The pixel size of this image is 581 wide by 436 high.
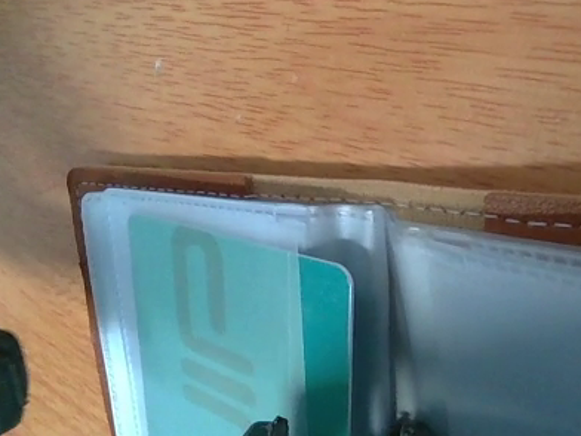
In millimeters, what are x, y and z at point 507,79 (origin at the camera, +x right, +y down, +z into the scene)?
(28, -18, 74)

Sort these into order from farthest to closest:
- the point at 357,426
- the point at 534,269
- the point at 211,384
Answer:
the point at 211,384
the point at 357,426
the point at 534,269

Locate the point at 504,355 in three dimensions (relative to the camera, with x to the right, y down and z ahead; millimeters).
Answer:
(27, 17, 71)

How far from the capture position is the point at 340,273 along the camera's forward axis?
0.275 feet

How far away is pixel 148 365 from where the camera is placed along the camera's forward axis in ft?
0.408

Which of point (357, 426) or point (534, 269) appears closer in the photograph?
point (534, 269)

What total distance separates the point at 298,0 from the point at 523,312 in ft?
0.192

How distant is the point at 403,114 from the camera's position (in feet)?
0.278

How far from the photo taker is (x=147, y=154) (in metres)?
0.125

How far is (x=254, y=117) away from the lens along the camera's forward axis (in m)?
0.104

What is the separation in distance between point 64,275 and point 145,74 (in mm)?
66

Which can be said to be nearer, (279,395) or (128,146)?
(279,395)

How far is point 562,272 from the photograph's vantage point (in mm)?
65

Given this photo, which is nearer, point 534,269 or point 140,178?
point 534,269

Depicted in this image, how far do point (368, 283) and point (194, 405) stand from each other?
0.053m

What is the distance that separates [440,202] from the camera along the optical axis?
0.083 metres

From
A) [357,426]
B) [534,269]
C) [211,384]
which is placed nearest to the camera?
[534,269]

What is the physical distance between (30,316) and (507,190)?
0.150 metres

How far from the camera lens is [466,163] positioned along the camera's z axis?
0.261 ft

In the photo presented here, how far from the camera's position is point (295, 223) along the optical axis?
9.0 centimetres

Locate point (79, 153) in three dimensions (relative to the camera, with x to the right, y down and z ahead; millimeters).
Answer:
(-50, -15, 142)

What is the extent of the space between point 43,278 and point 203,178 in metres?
0.077

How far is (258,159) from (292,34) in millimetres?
22
